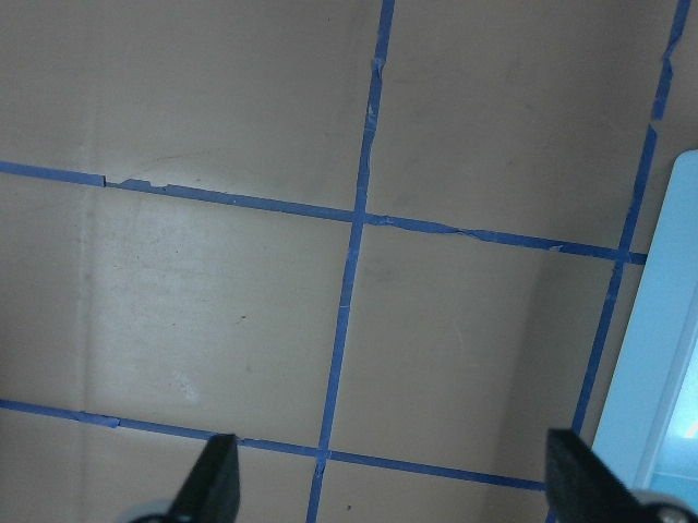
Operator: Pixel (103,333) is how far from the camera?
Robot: 491 millimetres
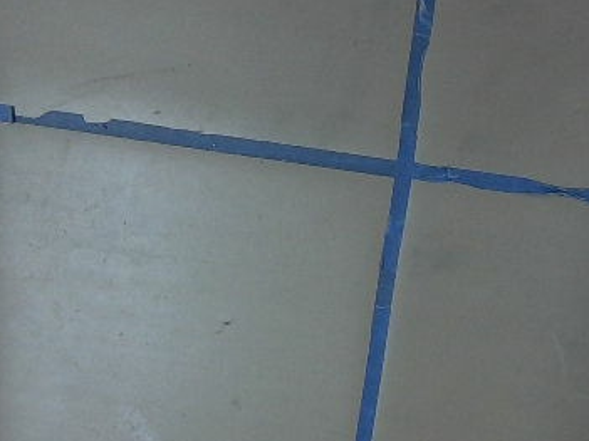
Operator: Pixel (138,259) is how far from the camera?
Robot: 490 millimetres
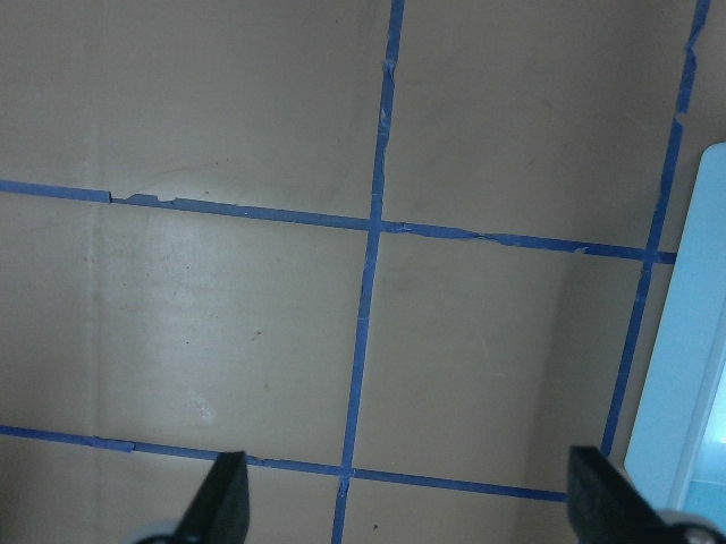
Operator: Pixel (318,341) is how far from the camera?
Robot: 481 millimetres
